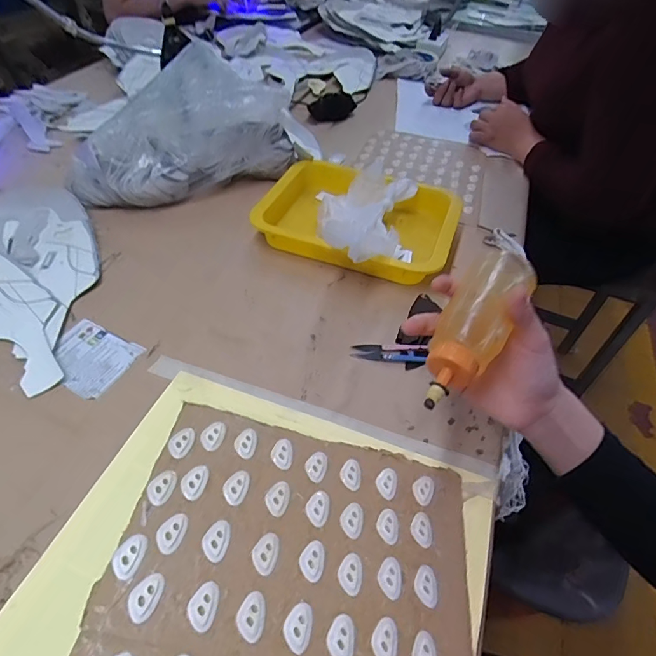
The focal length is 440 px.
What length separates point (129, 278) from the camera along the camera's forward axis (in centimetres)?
52.5

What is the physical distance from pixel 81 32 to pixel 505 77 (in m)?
0.840

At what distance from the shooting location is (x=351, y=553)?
311 millimetres

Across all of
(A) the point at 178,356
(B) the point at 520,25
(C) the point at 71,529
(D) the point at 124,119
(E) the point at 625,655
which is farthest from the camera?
(B) the point at 520,25

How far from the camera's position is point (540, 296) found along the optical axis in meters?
1.324

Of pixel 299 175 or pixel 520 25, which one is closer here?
pixel 299 175

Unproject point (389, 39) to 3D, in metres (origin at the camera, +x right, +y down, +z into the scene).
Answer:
(0.170, -0.800, 1.228)

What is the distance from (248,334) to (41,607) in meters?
0.275

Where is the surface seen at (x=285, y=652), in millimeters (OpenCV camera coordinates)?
(-25, 194, 264)

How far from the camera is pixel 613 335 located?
41.65 inches

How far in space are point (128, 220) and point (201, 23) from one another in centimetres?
92.8

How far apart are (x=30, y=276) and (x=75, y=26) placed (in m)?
0.344

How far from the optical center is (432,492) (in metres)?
0.362

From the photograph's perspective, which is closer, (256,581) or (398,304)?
(256,581)

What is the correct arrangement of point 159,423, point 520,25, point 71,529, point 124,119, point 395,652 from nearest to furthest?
point 395,652 < point 71,529 < point 159,423 < point 124,119 < point 520,25

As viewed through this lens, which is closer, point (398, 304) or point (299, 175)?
point (398, 304)

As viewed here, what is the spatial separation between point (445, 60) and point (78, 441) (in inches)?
51.39

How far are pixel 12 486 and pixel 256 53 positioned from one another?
1.107m

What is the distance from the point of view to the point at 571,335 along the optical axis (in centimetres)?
138.5

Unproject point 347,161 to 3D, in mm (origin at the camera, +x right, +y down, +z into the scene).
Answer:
(36, -305, 811)

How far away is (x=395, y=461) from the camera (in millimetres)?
372

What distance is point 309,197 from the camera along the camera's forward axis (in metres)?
0.661

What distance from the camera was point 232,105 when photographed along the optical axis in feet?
1.824
